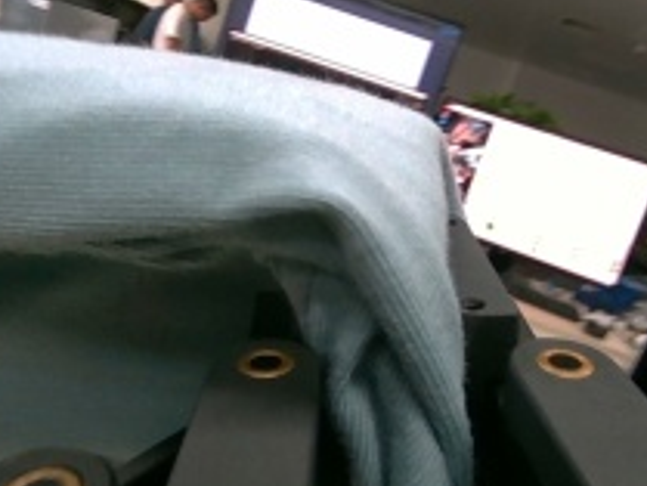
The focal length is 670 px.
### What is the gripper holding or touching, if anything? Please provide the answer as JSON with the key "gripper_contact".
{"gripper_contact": "light blue cloth"}

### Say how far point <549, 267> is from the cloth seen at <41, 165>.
6.4 feet

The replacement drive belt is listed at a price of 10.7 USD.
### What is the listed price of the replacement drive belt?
10.7 USD

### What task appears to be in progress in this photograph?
Handling a piece of fabric

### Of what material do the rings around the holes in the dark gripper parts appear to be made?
Brass-coloured metal

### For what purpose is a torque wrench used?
A torque wrench is used to tighten fasteners to a specified torque.

